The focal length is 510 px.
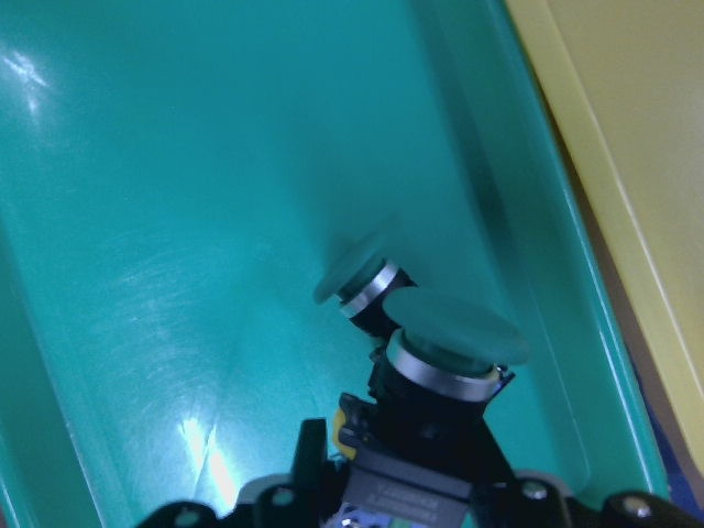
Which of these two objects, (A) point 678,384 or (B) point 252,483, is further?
(A) point 678,384

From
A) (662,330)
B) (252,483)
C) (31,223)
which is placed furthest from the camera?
(31,223)

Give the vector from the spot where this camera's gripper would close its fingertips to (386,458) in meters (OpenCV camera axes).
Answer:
(-0.004, -0.009, -0.032)

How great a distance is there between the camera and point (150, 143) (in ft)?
0.73

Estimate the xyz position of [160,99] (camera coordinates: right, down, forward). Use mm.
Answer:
(-84, -72, 222)

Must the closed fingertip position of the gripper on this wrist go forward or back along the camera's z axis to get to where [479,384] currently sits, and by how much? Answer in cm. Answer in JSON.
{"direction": "back", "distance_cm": 3.1}

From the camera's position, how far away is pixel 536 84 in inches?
7.70

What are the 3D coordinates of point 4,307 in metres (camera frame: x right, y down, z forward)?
(-0.147, 0.018, 0.214)

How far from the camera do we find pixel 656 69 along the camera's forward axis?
225 millimetres

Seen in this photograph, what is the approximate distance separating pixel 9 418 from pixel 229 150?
140 millimetres

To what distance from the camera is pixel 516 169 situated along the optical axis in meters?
0.21

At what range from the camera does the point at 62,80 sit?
22.1 centimetres

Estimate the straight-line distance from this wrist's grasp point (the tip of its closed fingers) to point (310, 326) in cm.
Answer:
7.7

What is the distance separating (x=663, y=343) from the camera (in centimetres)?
19.6

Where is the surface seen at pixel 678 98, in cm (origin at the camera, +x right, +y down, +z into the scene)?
(14.3, -7.3, 22.5)

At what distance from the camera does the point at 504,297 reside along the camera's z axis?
22.5cm

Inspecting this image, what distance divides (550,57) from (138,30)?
0.565 feet

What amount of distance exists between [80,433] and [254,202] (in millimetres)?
125

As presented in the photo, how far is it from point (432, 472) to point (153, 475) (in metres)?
0.15

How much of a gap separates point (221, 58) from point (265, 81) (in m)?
0.02

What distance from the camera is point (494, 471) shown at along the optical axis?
0.386ft

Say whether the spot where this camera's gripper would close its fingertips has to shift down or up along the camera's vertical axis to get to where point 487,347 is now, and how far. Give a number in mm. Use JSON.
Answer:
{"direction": "up", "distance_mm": 37}

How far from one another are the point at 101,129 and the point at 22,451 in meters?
0.14

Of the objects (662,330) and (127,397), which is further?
(127,397)

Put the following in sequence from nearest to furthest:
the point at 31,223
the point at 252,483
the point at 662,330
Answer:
1. the point at 252,483
2. the point at 662,330
3. the point at 31,223

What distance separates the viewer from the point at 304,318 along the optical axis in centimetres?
22.4
